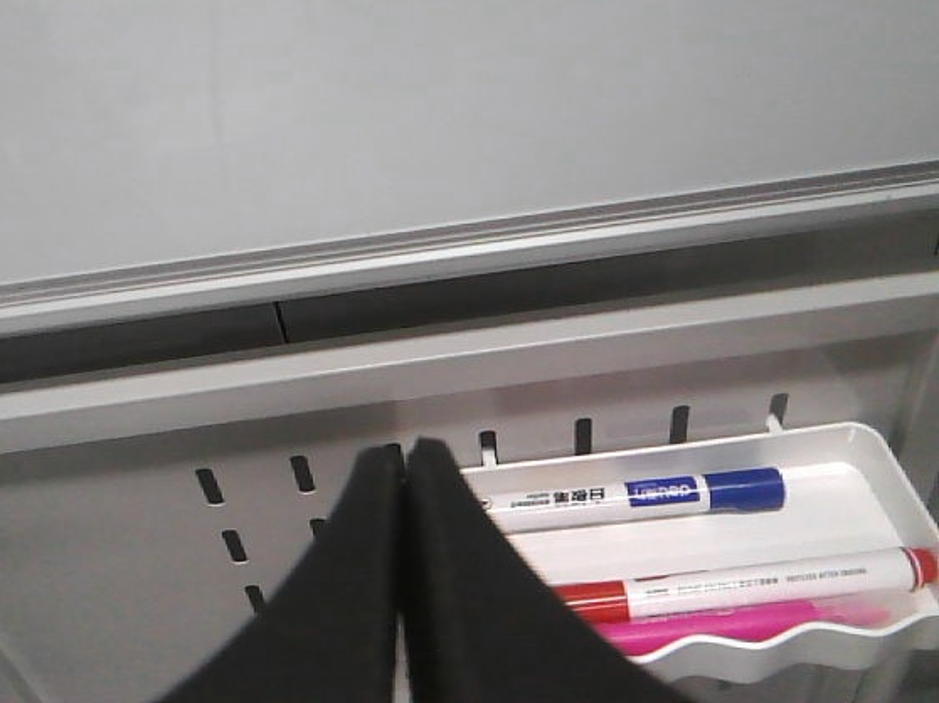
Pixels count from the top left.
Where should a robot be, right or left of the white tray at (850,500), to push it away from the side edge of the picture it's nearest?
Right.
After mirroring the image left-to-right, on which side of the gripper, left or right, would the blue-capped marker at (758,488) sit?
Left.
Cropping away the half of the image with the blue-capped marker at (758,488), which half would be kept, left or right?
Left.
